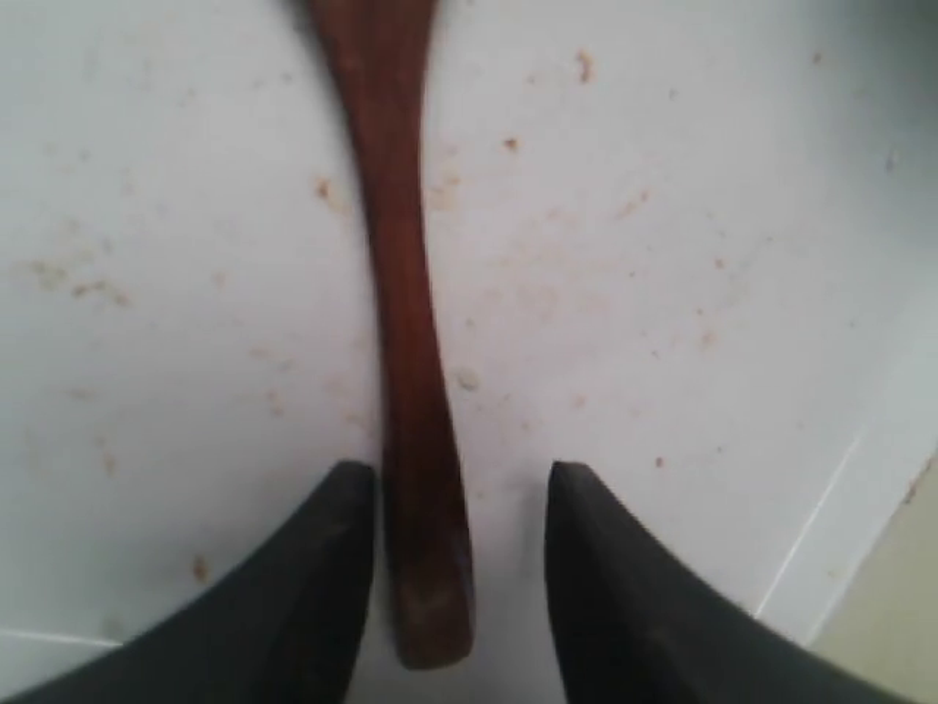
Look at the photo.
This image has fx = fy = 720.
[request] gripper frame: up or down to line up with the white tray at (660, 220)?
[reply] up
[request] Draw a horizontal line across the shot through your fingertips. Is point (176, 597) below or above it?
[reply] below
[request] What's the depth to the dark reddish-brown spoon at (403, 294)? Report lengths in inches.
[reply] roughly 4.4 inches
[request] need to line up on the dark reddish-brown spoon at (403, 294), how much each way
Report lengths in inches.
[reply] left by 0.4 inches / up by 1.5 inches
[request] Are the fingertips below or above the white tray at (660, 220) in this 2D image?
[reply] below
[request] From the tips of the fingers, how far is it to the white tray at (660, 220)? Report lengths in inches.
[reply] roughly 2.4 inches
